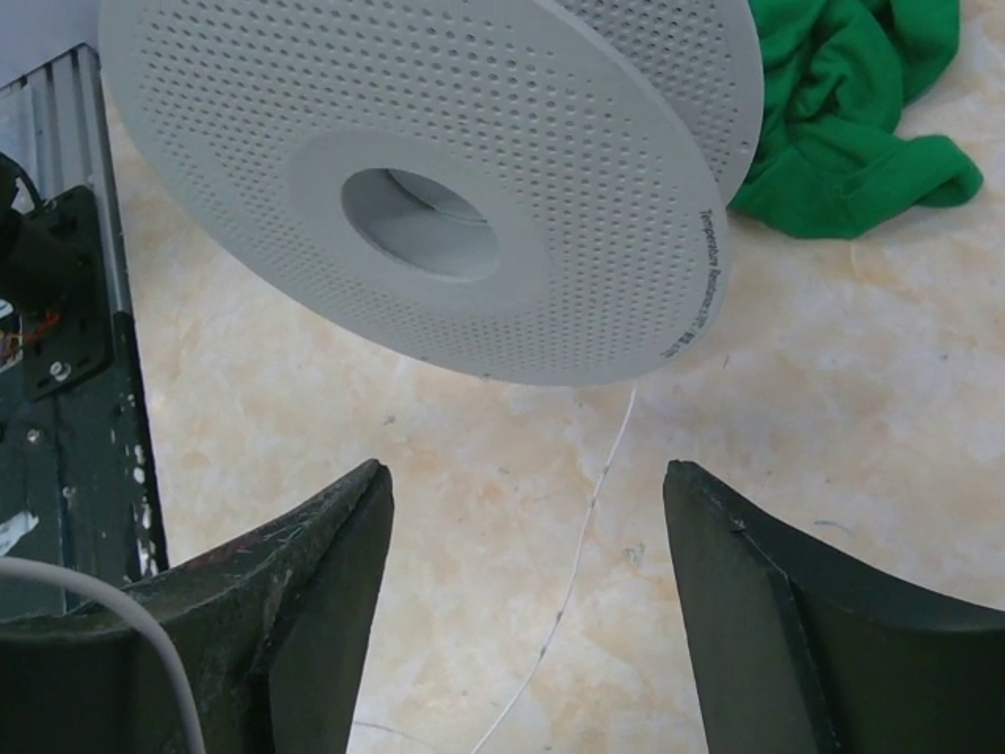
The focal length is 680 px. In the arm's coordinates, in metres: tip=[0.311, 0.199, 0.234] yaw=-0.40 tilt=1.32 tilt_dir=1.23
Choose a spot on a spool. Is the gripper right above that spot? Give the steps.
Spool: at (426, 153)
Spot straight below the gripper: (637, 605)
Error right in the image ≈ -0.029 m
Error up in the image ≈ 0.091 m
Image right, in the arm's axes = (cos(yaw), sin(yaw)) = (cos(-0.40), sin(-0.40)) = (0.921, -0.389)
Image up, in the arm's axes = (-sin(yaw), cos(yaw)) = (0.389, 0.921)
Move = error right × image right + error up × image up = -0.029 × (0.921, -0.389) + 0.091 × (0.389, 0.921) = (0.009, 0.095) m
Target = tip + move = (0.311, 0.199) + (0.009, 0.095) = (0.320, 0.294) m
Distance to move = √(0.009² + 0.095²) = 0.095 m
Lined up (within 0.02 m)? 0.095 ≥ 0.02, so no
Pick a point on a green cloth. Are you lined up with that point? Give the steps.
Green cloth: at (856, 54)
Spot straight below the gripper: (637, 605)
Error right in the image ≈ 0.150 m
Error up in the image ≈ 0.297 m
Image right, in the arm's axes = (cos(yaw), sin(yaw)) = (cos(-0.40), sin(-0.40)) = (0.921, -0.389)
Image up, in the arm's axes = (-sin(yaw), cos(yaw)) = (0.389, 0.921)
Move = error right × image right + error up × image up = 0.150 × (0.921, -0.389) + 0.297 × (0.389, 0.921) = (0.254, 0.215) m
Target = tip + move = (0.311, 0.199) + (0.254, 0.215) = (0.565, 0.414) m
Distance to move = √(0.254² + 0.215²) = 0.333 m
Lined up (within 0.02 m)? 0.333 ≥ 0.02, so no
